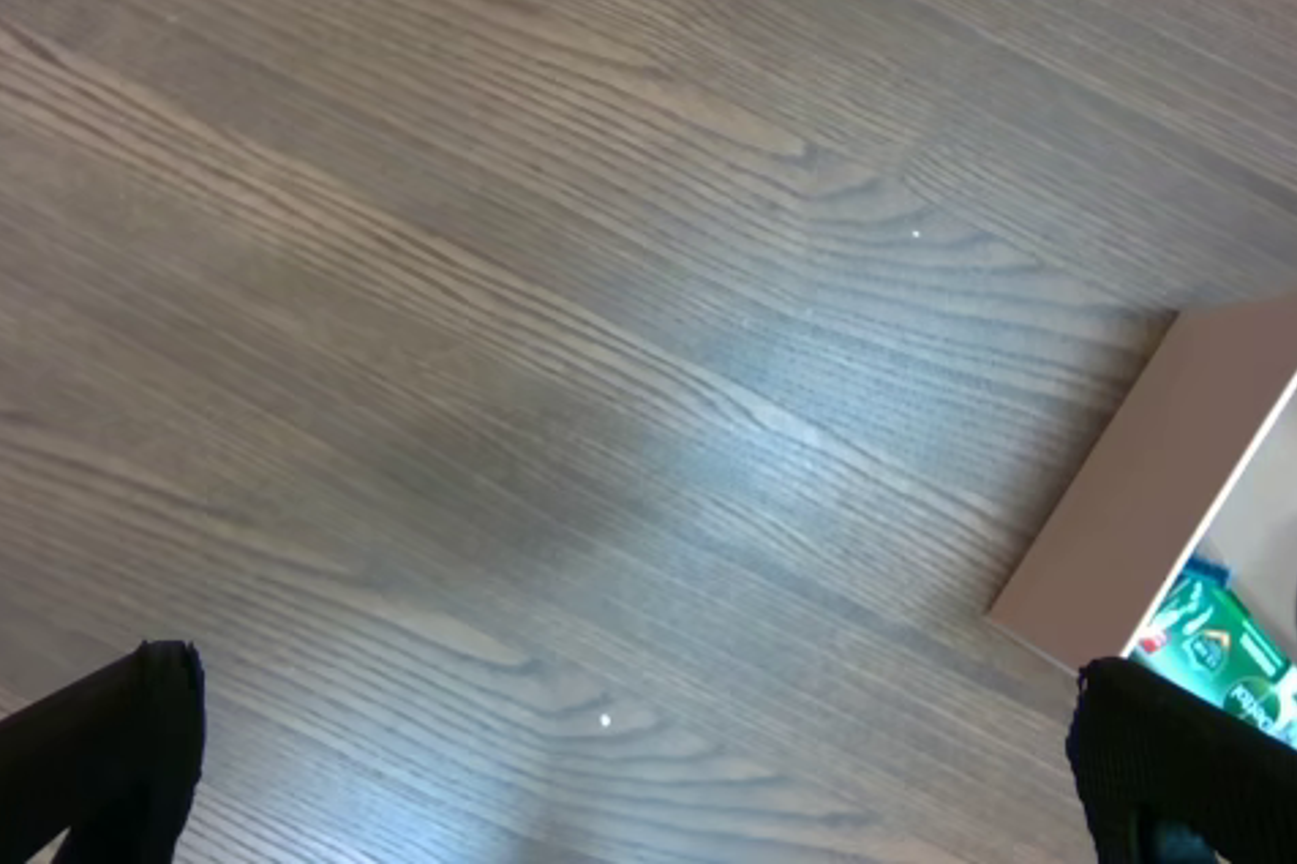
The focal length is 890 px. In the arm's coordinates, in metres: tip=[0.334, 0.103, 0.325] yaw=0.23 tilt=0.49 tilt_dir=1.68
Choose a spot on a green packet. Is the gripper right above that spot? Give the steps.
Green packet: at (1202, 644)
Where the gripper would land: (599, 466)
Error right in the picture ≈ 0.282 m
Error up in the picture ≈ -0.079 m
Picture right, in the arm's axes = (cos(yaw), sin(yaw)) = (cos(0.23), sin(0.23)) = (0.974, 0.228)
Picture up, in the arm's axes = (-sin(yaw), cos(yaw)) = (-0.228, 0.974)
Move = error right × picture right + error up × picture up = 0.282 × (0.974, 0.228) + (-0.079) × (-0.228, 0.974) = (0.293, -0.013) m
New position = tip + move = (0.334, 0.103) + (0.293, -0.013) = (0.627, 0.090) m
Length of the move = √(0.293² + (-0.013)²) = 0.293 m
Lined up (within 0.02 m)? 0.293 ≥ 0.02, so no
